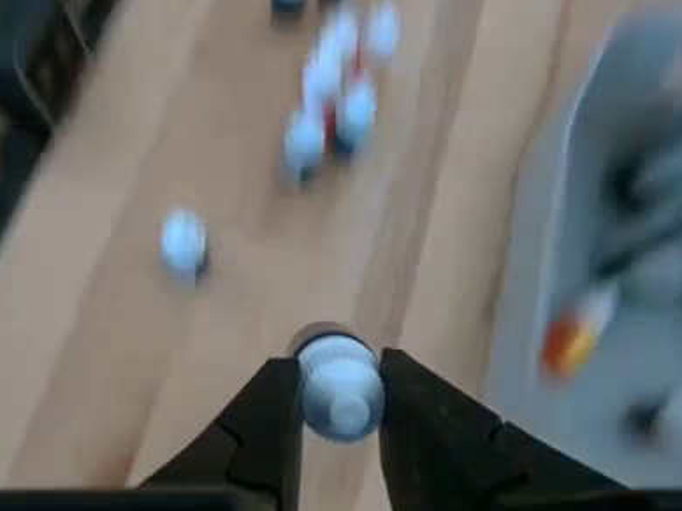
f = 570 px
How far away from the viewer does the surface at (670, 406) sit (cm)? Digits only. 24
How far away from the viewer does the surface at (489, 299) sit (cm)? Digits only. 27
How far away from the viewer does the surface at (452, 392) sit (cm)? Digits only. 9
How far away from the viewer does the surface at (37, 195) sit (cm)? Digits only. 25
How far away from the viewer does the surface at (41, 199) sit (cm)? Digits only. 25
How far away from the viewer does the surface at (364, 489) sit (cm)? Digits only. 24
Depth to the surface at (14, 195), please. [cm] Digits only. 25
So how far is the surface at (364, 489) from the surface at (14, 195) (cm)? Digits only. 21
